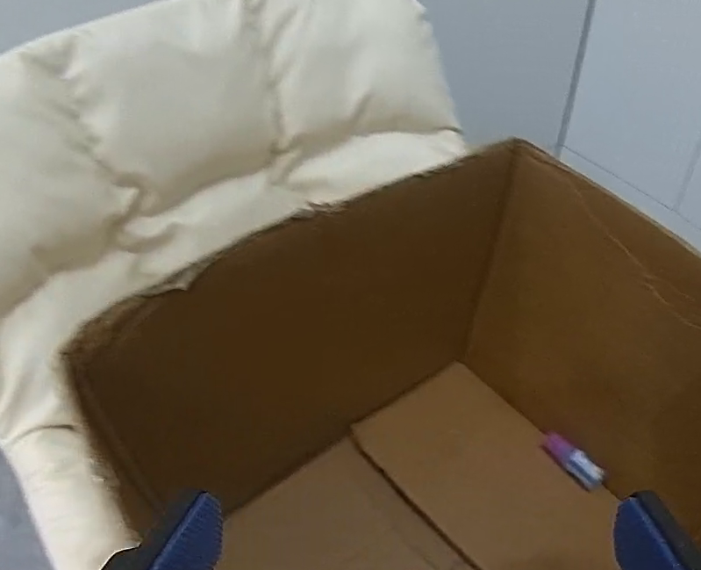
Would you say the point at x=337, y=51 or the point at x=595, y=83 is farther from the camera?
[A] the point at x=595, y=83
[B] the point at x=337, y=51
[A] the point at x=595, y=83
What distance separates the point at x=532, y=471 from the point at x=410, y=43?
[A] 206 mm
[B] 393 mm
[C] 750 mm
[B] 393 mm
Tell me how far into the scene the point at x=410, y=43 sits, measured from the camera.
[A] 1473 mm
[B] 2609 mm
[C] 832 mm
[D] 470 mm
[D] 470 mm
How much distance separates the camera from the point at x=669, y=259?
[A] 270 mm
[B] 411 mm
[A] 270 mm
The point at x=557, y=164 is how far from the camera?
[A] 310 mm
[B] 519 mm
[A] 310 mm
